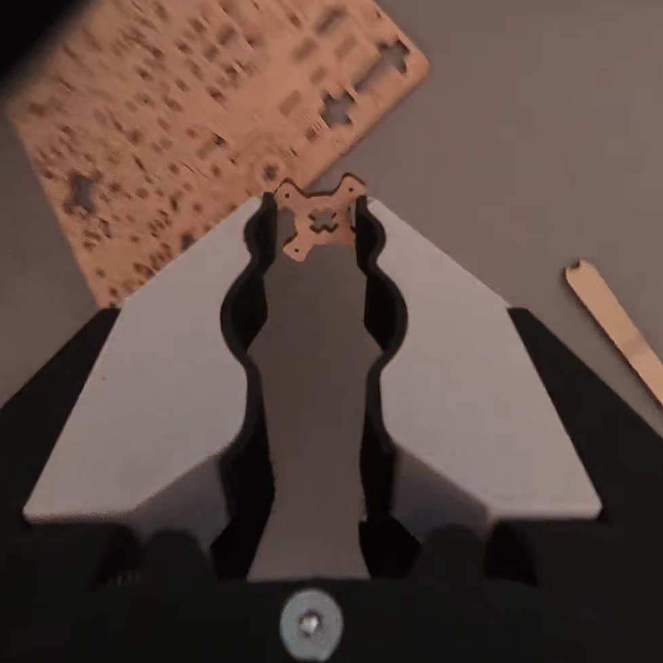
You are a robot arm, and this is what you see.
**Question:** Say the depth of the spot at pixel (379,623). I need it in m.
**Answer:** About 0.056 m.

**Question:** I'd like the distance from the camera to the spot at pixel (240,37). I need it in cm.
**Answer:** About 22.1 cm.

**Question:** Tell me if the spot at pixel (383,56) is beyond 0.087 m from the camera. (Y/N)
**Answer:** Y.

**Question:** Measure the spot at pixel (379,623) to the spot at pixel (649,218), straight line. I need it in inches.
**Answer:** About 6.0 in.

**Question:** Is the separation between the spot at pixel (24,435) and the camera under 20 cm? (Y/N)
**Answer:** Y.

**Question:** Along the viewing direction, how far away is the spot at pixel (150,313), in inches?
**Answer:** About 3.7 in.

